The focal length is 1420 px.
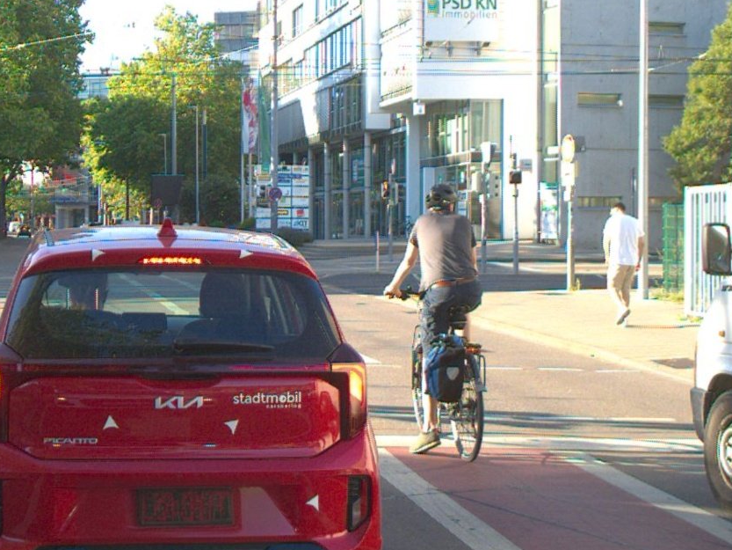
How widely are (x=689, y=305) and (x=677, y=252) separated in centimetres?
476

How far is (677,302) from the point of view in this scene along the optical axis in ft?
84.7

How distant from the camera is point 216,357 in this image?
509cm

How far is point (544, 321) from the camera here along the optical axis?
22.1 meters

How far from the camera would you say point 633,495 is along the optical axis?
871 centimetres

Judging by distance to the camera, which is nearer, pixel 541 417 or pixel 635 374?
pixel 541 417

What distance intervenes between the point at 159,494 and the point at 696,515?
398 centimetres

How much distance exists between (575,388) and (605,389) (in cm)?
30

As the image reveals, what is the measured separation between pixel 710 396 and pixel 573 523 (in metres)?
1.38

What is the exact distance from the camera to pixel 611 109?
6413 cm

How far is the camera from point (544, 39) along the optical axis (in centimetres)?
6537

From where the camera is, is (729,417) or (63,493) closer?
(63,493)

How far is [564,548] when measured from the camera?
7064 millimetres

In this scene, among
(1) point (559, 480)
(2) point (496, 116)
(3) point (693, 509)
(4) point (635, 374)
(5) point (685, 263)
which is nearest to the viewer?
(3) point (693, 509)

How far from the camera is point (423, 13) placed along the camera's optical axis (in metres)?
66.8

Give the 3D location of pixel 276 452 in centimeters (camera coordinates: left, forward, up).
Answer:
(32, 513, -61)

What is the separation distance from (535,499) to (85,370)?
4.16m

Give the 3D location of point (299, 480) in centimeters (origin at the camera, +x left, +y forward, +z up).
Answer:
(24, 512, -70)

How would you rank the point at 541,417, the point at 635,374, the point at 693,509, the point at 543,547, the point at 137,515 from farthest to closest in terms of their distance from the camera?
the point at 635,374 > the point at 541,417 > the point at 693,509 > the point at 543,547 > the point at 137,515

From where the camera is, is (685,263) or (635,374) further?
(685,263)

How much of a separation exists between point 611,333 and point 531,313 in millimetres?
3741

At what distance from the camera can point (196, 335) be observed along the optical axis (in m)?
5.14

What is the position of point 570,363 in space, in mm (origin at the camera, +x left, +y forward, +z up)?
(-2342, 16857, -960)
